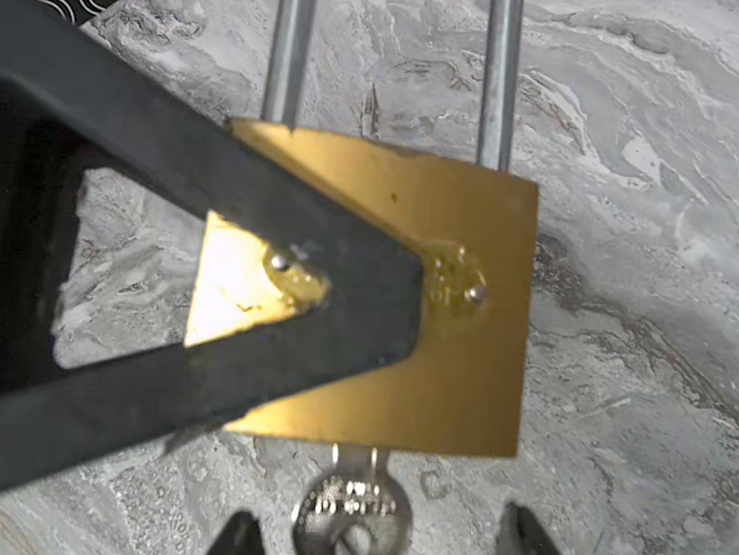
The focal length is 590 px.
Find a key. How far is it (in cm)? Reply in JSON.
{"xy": [352, 521], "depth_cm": 9.3}
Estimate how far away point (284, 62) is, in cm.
10.2
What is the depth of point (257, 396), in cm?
7.7
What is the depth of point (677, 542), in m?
0.261
